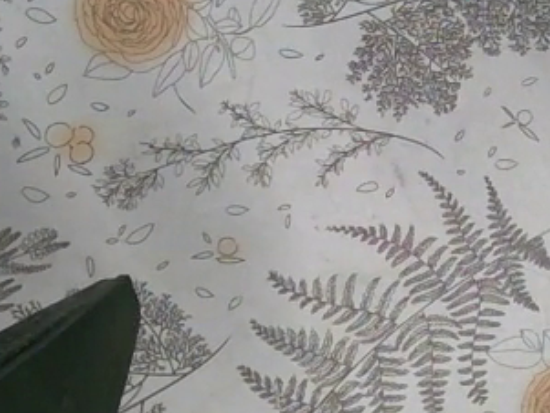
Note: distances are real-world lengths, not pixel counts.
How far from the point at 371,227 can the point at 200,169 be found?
70 millimetres

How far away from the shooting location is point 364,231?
30.8 centimetres

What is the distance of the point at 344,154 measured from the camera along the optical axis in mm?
305

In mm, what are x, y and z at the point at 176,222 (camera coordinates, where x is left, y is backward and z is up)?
(35, -297, -6)

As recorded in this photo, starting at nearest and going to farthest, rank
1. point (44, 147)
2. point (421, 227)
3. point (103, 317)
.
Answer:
point (103, 317), point (44, 147), point (421, 227)

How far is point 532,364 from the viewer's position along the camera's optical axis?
322 millimetres

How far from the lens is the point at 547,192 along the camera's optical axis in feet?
1.045

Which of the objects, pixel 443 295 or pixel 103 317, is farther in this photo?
pixel 443 295

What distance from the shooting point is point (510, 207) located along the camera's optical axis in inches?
12.46

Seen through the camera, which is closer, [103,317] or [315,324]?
[103,317]

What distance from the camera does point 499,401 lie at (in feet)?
1.051

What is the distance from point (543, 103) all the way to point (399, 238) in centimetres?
8.4

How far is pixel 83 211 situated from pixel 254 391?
0.093 metres

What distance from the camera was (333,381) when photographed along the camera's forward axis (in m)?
0.309

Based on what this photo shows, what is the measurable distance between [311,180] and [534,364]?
12.4 centimetres

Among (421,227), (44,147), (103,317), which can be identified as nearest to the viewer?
(103,317)

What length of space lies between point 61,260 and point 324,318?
0.327 ft

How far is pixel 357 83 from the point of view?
30.4cm

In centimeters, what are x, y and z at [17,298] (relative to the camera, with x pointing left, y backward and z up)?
(9.0, -29.1, -3.3)

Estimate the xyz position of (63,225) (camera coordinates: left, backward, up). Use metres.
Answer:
(0.074, -0.291, -0.007)

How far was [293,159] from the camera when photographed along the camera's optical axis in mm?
302

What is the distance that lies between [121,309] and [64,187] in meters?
0.155
